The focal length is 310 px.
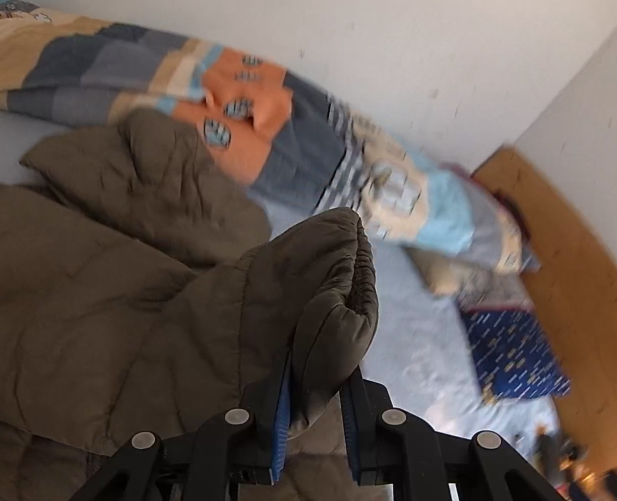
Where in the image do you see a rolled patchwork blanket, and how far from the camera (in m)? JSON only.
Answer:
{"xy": [245, 107], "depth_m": 0.461}

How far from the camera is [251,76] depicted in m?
0.548

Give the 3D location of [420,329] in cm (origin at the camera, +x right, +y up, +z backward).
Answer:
(21.8, -15.2, -56.4)

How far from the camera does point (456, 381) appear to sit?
20.27 inches

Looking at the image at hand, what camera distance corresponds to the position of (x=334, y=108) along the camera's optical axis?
74.1 centimetres

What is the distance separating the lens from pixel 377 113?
915mm

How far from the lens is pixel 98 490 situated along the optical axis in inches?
1.55

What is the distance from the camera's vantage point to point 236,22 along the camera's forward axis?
26.40 inches

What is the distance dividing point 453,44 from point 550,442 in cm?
114.7

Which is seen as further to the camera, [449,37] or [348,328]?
[449,37]

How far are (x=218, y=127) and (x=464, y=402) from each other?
647 millimetres

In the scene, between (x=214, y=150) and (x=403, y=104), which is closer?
(x=214, y=150)

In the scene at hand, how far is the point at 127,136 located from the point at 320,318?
1.167 feet

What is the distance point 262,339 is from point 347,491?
21.1cm

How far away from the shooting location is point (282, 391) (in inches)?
3.30

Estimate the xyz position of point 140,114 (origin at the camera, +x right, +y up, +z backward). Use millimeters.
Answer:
(-216, 180, -332)

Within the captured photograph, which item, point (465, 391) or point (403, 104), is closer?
point (465, 391)

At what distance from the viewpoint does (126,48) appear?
1.229ft
